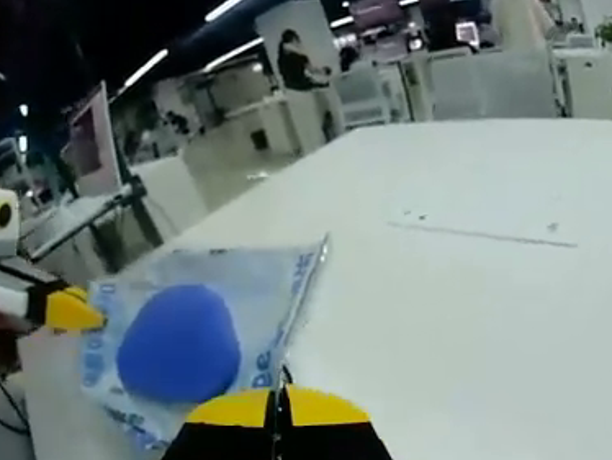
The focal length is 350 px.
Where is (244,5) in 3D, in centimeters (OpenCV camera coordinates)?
(-84.6, -344.0, 444.1)

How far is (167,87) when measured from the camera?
15.531 ft

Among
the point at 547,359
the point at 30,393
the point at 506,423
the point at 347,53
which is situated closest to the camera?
the point at 506,423

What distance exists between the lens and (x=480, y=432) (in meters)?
0.198

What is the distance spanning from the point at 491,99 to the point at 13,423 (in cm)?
142.0

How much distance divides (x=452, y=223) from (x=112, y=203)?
2.090ft

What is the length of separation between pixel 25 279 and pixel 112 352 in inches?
4.58

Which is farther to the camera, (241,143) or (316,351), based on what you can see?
(241,143)

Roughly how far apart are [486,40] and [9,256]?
140.17 inches

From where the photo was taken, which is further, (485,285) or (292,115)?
(292,115)

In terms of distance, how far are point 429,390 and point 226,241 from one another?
48.7 cm

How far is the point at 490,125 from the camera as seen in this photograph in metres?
0.820

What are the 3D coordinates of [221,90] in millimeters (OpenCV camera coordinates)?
(-1255, -2149, 4913)

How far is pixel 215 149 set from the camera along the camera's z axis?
16.647 ft

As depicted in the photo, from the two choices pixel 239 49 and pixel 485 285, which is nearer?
pixel 485 285

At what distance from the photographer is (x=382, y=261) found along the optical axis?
441 mm

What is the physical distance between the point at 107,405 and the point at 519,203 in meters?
0.551

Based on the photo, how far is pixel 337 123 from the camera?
3444 mm

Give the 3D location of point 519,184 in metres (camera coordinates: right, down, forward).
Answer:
(0.359, -0.076, 0.497)

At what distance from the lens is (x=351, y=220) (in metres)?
0.575

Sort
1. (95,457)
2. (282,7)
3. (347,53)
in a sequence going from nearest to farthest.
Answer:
1. (95,457)
2. (347,53)
3. (282,7)

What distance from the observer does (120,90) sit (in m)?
4.553

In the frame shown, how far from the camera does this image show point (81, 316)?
22.3 centimetres
